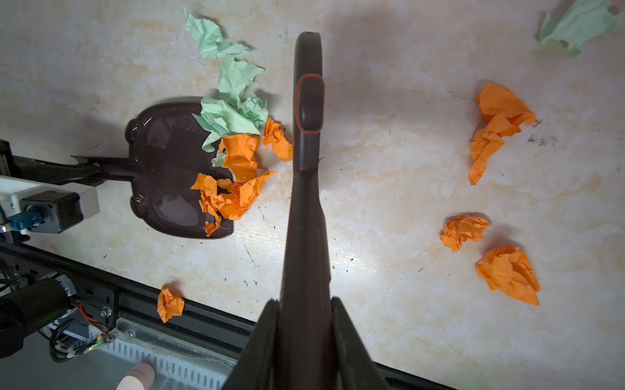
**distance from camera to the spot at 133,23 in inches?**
11.2 inches

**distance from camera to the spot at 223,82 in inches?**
10.8 inches

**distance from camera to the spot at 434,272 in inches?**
10.2 inches

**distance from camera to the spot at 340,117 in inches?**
10.1 inches

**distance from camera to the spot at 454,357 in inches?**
10.5 inches

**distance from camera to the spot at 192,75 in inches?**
11.0 inches

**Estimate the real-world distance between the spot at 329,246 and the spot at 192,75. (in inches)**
10.6 inches

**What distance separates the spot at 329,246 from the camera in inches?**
10.9 inches

